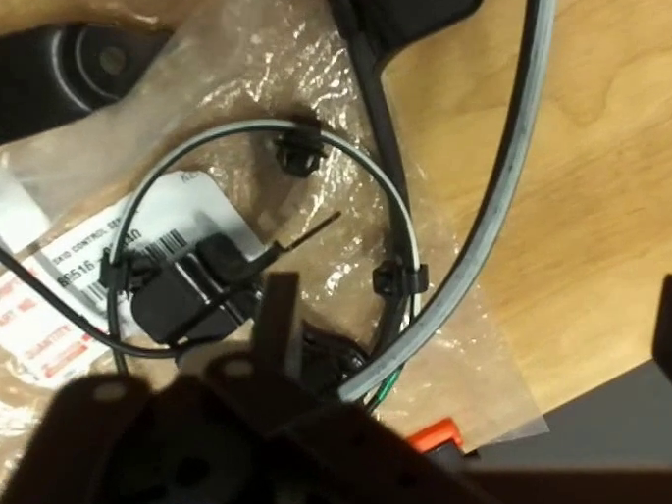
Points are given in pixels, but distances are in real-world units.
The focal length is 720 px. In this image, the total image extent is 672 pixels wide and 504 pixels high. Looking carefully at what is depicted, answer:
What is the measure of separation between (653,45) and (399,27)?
11.5 cm

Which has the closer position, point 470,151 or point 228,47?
point 228,47

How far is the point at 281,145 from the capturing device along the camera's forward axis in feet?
0.872

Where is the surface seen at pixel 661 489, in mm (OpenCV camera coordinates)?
(42, 30, 91)

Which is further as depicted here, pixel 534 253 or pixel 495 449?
pixel 495 449

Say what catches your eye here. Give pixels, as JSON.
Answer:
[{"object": "clear plastic bag", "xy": [251, 45]}, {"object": "cable", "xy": [524, 98]}]

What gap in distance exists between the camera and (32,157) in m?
0.251

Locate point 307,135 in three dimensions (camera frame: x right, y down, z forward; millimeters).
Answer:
(-10, -43, 264)

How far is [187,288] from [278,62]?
0.294ft

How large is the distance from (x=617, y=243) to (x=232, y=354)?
26.1cm

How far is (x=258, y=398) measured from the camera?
109 mm

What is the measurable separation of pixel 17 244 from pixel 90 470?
7.70 inches

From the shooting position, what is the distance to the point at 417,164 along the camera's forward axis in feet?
0.939

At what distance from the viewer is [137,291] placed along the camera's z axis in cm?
27.5

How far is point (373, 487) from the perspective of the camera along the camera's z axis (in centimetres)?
8.3

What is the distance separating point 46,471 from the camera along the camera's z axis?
0.303 feet

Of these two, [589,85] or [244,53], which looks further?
[589,85]

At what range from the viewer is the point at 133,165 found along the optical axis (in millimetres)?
260
